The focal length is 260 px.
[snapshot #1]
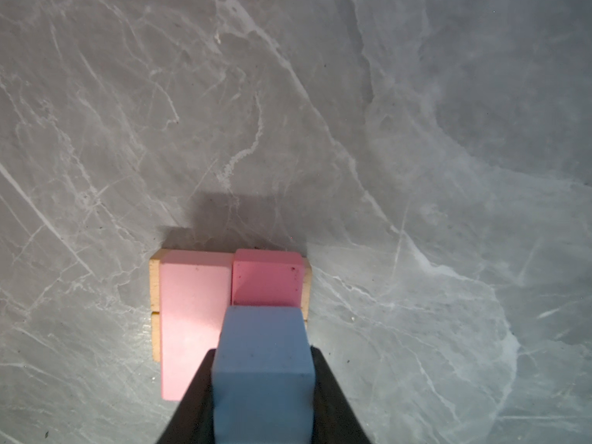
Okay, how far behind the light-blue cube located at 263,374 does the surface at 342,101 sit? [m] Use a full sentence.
The front-to-back separation from the light-blue cube located at 263,374 back to the surface at 342,101 is 0.048 meters.
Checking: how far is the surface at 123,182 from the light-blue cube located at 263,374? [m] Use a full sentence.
distance from the surface at 123,182 to the light-blue cube located at 263,374 is roughly 0.103 meters
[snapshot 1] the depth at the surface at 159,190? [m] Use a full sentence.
Relative to the camera, the surface at 159,190 sits at a depth of 0.120 meters.
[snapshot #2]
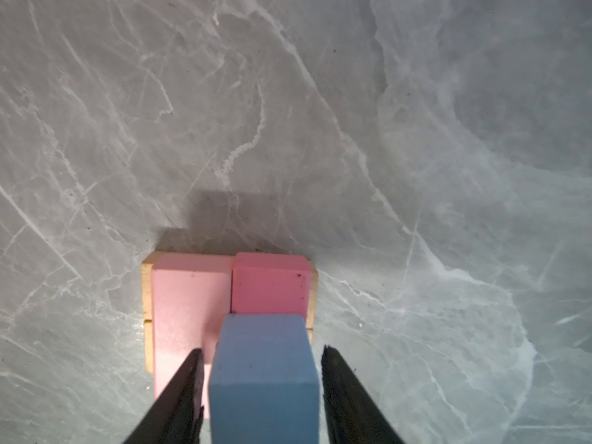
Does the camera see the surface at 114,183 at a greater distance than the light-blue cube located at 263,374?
yes
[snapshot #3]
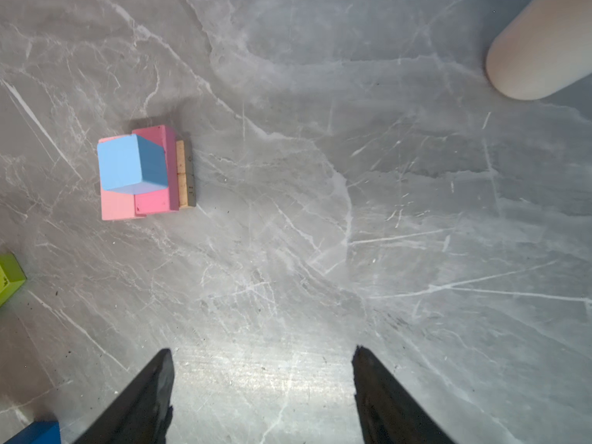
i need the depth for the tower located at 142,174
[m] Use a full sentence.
Seen from the camera, the tower located at 142,174 lies at a depth of 0.151 meters.
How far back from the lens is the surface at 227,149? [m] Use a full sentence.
Seen from the camera, the surface at 227,149 lies at a depth of 0.208 meters.
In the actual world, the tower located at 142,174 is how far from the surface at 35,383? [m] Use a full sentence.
The distance separating the tower located at 142,174 and the surface at 35,383 is roughly 0.238 meters.
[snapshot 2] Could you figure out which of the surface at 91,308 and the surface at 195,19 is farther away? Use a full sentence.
Comparing the surface at 91,308 with the surface at 195,19, the object at greater depth is the surface at 91,308.
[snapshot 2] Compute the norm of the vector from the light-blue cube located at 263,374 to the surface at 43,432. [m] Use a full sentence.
The distance separating the light-blue cube located at 263,374 and the surface at 43,432 is roughly 0.160 meters.
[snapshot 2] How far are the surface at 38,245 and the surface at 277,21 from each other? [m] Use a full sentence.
Going straight from the surface at 38,245 to the surface at 277,21 covers 0.142 meters.
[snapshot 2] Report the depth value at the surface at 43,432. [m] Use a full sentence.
The camera is separated from the surface at 43,432 by 0.131 meters.
